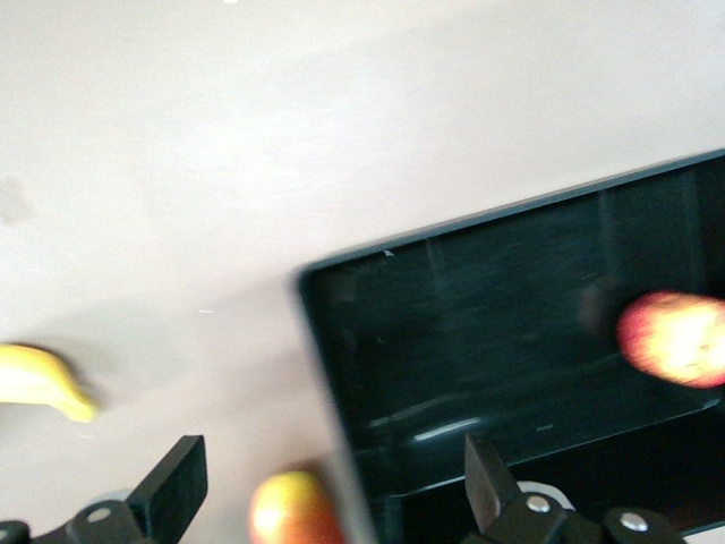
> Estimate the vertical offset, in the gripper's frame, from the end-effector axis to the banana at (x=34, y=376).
2.3 cm down.
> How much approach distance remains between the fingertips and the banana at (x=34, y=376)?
Approximately 14.8 cm.
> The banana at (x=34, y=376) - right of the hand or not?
no
